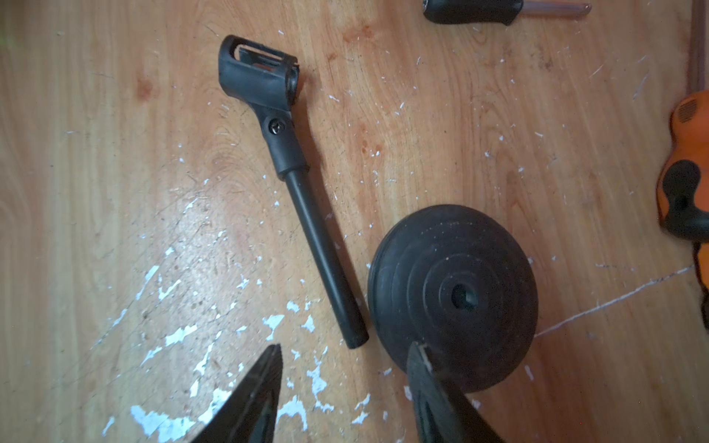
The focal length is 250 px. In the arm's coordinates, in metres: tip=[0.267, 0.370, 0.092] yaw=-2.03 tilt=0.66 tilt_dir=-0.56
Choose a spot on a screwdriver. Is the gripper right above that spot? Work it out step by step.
Screwdriver: pixel (469, 14)
Where the gripper would land: (340, 323)
Error right in the picture ~ 0.103 m
Error up in the picture ~ 0.224 m
Picture right, in the arm's axes = (cos(yaw), sin(yaw)) = (cos(-2.03), sin(-2.03)) = (-0.443, -0.896)
Picture up, in the arm's axes = (-sin(yaw), cos(yaw)) = (0.896, -0.443)
Move = error right * picture right + error up * picture up = 0.103 * (-0.443, -0.896) + 0.224 * (0.896, -0.443) = (0.155, -0.192) m
Target = tip + move = (0.267, 0.370) + (0.155, -0.192) = (0.422, 0.178) m
Distance to move = sqrt(0.155**2 + (-0.192)**2) = 0.247 m
Lined up (within 0.02 m)? 0.247 >= 0.02, so no
